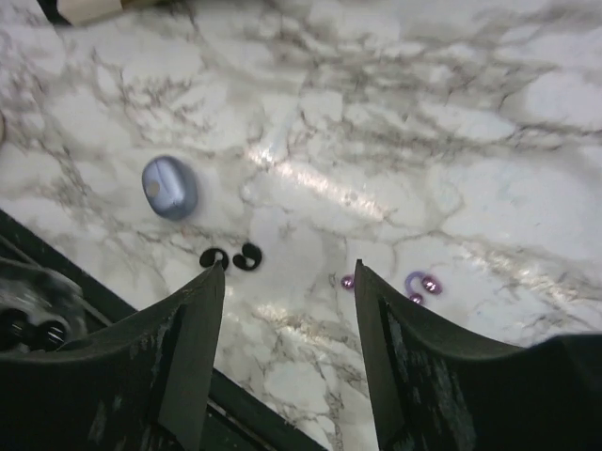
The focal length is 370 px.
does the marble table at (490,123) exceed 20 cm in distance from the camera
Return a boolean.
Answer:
True
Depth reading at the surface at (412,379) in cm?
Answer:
7.3 cm.
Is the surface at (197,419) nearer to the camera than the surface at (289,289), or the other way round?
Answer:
The surface at (197,419).
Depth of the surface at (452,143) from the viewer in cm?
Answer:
30.0 cm.
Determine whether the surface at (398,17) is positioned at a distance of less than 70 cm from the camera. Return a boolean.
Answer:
True
